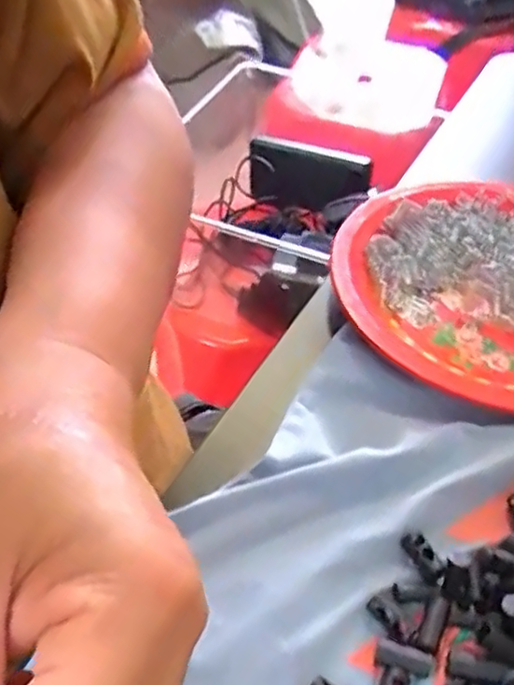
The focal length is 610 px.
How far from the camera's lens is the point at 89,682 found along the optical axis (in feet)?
0.361

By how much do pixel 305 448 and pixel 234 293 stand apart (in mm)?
523

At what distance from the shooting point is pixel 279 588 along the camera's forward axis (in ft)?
0.640

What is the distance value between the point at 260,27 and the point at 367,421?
226.3 cm

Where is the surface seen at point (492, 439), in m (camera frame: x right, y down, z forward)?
(0.094, 0.039, 0.232)

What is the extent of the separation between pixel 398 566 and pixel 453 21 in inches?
58.24

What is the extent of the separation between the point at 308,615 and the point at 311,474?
53mm

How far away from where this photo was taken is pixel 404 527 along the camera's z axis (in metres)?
0.210

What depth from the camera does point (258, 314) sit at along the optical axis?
2.400ft

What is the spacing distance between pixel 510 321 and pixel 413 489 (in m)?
0.114

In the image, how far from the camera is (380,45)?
2109 millimetres

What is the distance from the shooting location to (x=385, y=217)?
1.066ft

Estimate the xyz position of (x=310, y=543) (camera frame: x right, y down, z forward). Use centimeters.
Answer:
(1.9, 7.2, 20.6)

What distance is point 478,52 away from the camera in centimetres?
122.9

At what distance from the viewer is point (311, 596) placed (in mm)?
193

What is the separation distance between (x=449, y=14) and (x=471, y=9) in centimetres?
5.6

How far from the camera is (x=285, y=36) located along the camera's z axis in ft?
7.369

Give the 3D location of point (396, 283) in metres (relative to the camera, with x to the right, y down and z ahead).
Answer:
(0.070, -0.026, 0.305)
